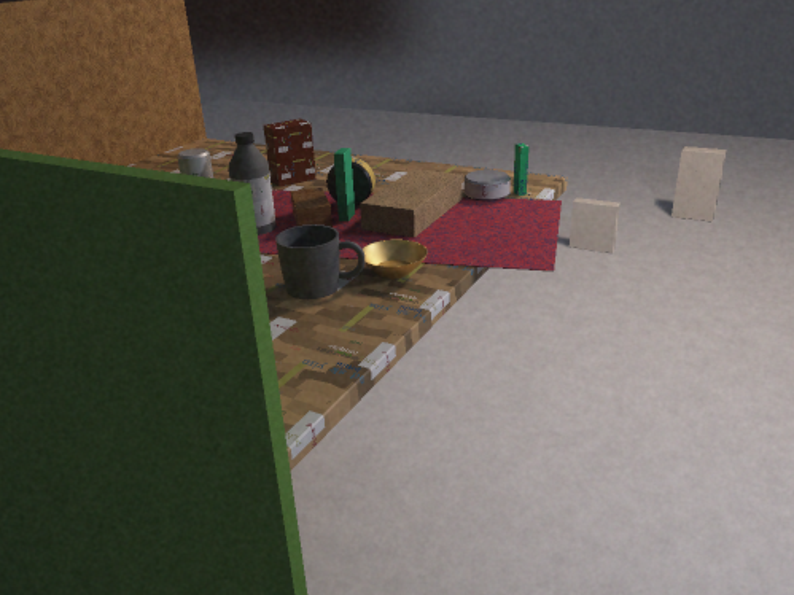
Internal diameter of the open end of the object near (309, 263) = 8.1 cm
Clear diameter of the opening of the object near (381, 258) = 9.7 cm
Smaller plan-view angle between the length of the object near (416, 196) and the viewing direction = 28 degrees
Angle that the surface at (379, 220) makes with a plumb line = 0 degrees
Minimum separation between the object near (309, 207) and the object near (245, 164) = 3.5 cm
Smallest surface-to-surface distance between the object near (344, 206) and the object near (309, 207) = 1.6 cm
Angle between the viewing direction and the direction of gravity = 63 degrees
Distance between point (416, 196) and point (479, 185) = 15.3 cm
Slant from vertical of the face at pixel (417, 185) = 90 degrees
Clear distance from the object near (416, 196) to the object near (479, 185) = 0.9 cm
